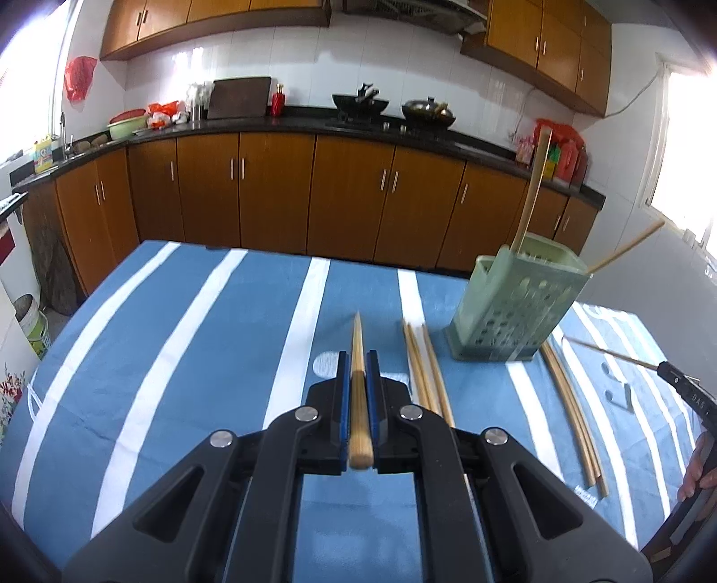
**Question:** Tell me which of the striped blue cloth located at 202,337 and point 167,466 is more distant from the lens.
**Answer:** striped blue cloth located at 202,337

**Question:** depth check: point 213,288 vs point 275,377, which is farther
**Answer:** point 213,288

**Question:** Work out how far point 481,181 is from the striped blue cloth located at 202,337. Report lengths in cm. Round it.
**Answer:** 148

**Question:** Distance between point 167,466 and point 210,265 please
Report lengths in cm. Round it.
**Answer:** 29

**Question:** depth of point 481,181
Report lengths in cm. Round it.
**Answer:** 130

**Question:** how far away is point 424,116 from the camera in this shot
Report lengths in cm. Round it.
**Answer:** 127

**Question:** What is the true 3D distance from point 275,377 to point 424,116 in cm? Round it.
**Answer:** 154

